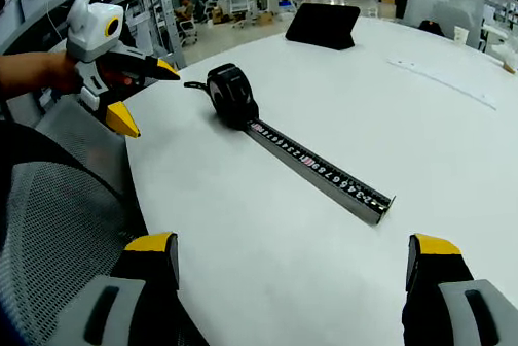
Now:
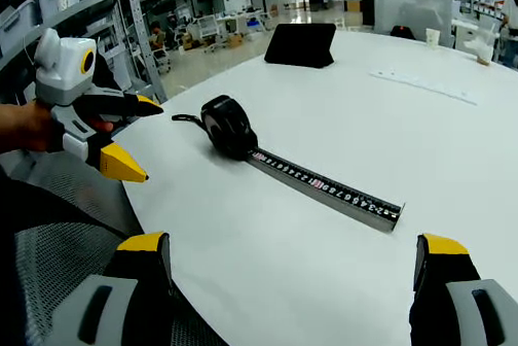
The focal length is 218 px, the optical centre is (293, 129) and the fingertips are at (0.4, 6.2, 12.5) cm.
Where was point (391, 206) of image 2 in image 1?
[381, 197]
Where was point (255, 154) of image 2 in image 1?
[253, 125]
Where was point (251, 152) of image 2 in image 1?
[250, 123]
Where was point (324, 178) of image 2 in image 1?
[316, 156]
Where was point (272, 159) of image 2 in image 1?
[269, 131]
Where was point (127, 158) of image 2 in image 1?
[127, 115]
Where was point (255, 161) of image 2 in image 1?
[253, 131]
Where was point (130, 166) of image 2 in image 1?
[126, 122]
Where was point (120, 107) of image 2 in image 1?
[139, 68]
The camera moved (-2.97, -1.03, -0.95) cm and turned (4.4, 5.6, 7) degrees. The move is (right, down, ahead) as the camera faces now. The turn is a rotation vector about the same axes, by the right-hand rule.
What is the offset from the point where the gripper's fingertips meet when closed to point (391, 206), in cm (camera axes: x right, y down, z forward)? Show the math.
In image 1: (381, 197)
Lens distortion: too large to triangulate
Depth by eye: about 20.5 cm
Right of the camera: about 10.4 cm
Down from the camera: about 8.3 cm
From the fingertips = (right, down, depth) - fingertips = (10.4, 8.3, 20.5) - (0.4, 6.2, 12.5) = (10.0, 2.1, 8.0) cm
Would the fingertips close on that exact spot? no
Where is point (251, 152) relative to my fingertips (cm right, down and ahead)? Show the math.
In image 1: (250, 123)
Lens distortion: small
Without the rotation = (250, 123) rotated by (-4.4, -5.6, -7) degrees = (228, 147)
Disparity in x = 228 - 251 = -23 px
Pixels from centre = 228 - 293 = -65 px
Depth = (focal length * move right - pixels from centre * move ahead) / disparity = (218 * (-2.97) - (-65) * (-0.95)) / (-23) = (-647.46 - 61.75) / (-23) = -709.21 / (-23) = 30.8 cm
Right of the camera: about -6.1 cm
Down from the camera: about 3.4 cm
From the fingertips = (right, down, depth) - fingertips = (-6.1, 3.4, 30.8) - (0.4, 6.2, 12.5) = (-6.5, -2.8, 18.3) cm
Would the fingertips close on that exact spot? no
